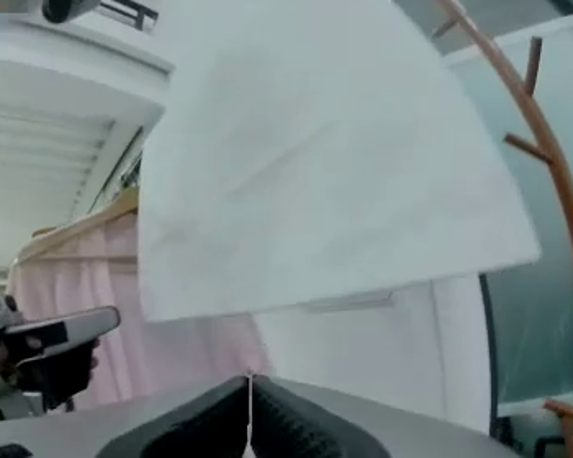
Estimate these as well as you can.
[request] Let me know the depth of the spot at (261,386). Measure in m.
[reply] Roughly 0.093 m from the viewpoint.
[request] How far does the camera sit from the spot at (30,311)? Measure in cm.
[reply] Close to 23.6 cm.
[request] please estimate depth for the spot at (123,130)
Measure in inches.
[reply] It's about 60.5 in away.
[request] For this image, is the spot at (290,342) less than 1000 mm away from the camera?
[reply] Yep.
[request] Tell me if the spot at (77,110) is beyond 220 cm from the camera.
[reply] Nope.
